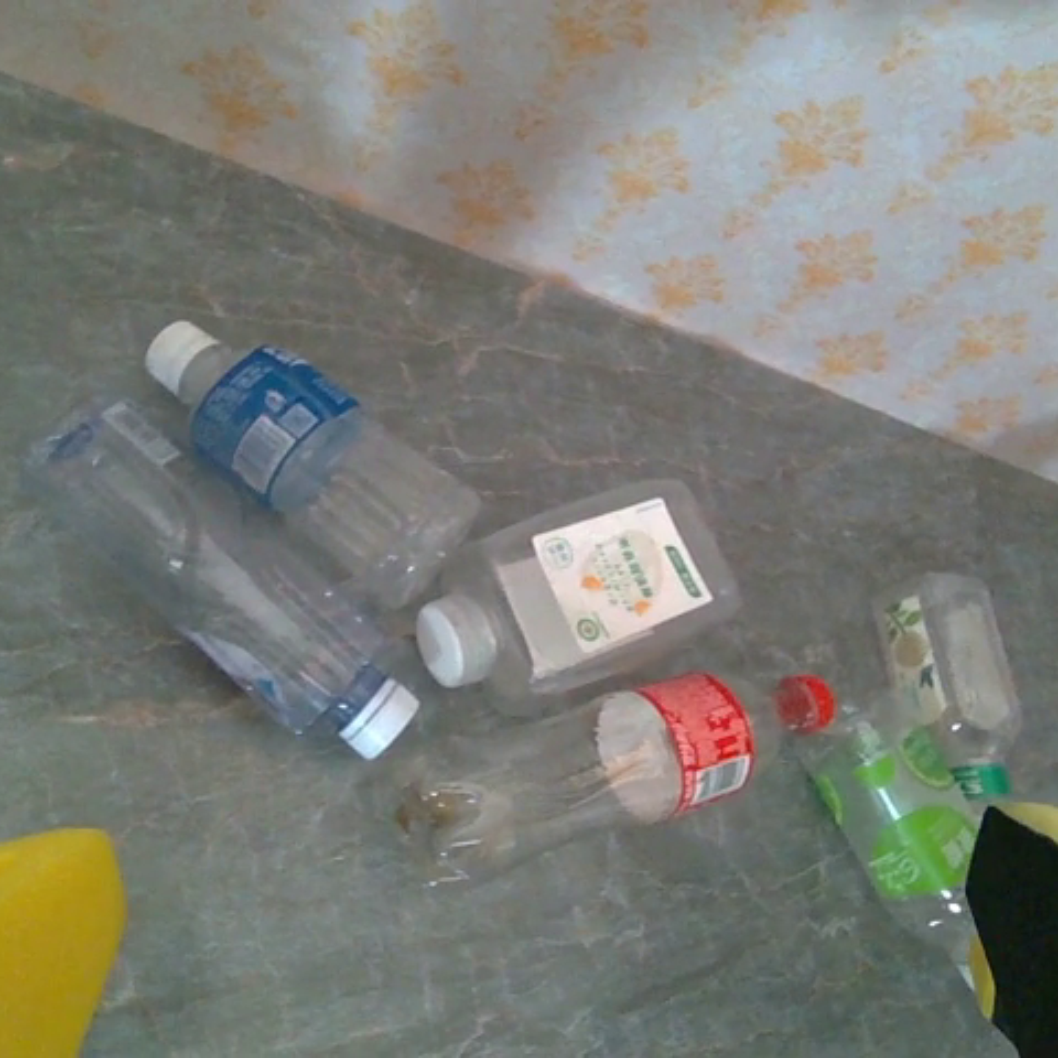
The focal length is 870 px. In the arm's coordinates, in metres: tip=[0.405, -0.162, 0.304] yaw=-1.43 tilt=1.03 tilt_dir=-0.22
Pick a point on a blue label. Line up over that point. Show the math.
Blue label: pixel (289, 441)
Spot straight below the gripper: (161, 941)
Offset right in the image ≈ 0.009 m
Offset up in the image ≈ 0.186 m
Image right, in the arm's axes = (cos(yaw), sin(yaw)) = (cos(-1.43), sin(-1.43)) = (0.140, -0.990)
Image up, in the arm's axes = (-sin(yaw), cos(yaw)) = (0.990, 0.140)
Move = offset right * image right + offset up * image up = 0.009 * (0.140, -0.990) + 0.186 * (0.990, 0.140) = (0.185, 0.017) m
New position = tip + move = (0.405, -0.162) + (0.185, 0.017) = (0.590, -0.145) m
Length of the move = sqrt(0.185^2 + 0.017^2) = 0.186 m
Lined up to begin with (within 0.02 m)? 0.186 >= 0.02, so no
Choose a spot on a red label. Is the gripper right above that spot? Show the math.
Red label: pixel (702, 735)
Spot straight below the gripper: (161, 941)
Offset right in the image ≈ 0.207 m
Offset up in the image ≈ 0.086 m
Image right, in the arm's axes = (cos(yaw), sin(yaw)) = (cos(-1.43), sin(-1.43)) = (0.140, -0.990)
Image up, in the arm's axes = (-sin(yaw), cos(yaw)) = (0.990, 0.140)
Move = offset right * image right + offset up * image up = 0.207 * (0.140, -0.990) + 0.086 * (0.990, 0.140) = (0.114, -0.193) m
New position = tip + move = (0.405, -0.162) + (0.114, -0.193) = (0.519, -0.355) m
Length of the move = sqrt(0.114^2 + (-0.193)^2) = 0.224 m
Lined up (within 0.02 m)? 0.224 >= 0.02, so no
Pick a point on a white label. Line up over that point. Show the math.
White label: pixel (587, 591)
Spot straight below the gripper: (161, 941)
Offset right in the image ≈ 0.156 m
Offset up in the image ≈ 0.150 m
Image right, in the arm's axes = (cos(yaw), sin(yaw)) = (cos(-1.43), sin(-1.43)) = (0.140, -0.990)
Image up, in the arm's axes = (-sin(yaw), cos(yaw)) = (0.990, 0.140)
Move = offset right * image right + offset up * image up = 0.156 * (0.140, -0.990) + 0.150 * (0.990, 0.140) = (0.170, -0.133) m
New position = tip + move = (0.405, -0.162) + (0.170, -0.133) = (0.575, -0.295) m
Length of the move = sqrt(0.170^2 + (-0.133)^2) = 0.216 m
Lined up to begin with (within 0.02 m)? 0.216 >= 0.02, so no
